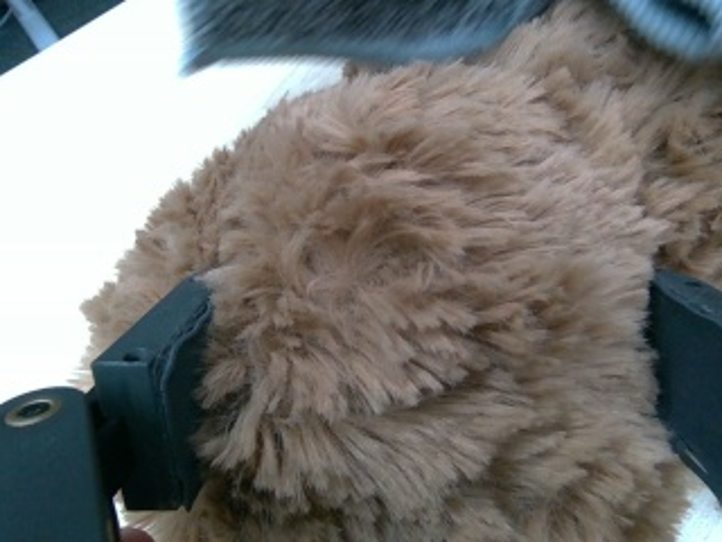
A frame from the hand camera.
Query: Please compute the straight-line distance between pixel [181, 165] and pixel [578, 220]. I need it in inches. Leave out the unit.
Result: 8.9
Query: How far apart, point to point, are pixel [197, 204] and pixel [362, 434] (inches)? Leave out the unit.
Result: 2.2
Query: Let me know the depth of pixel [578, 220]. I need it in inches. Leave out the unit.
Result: 2.9
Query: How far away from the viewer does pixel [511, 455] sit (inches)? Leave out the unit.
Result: 2.5
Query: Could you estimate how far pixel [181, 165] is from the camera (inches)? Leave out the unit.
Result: 10.1
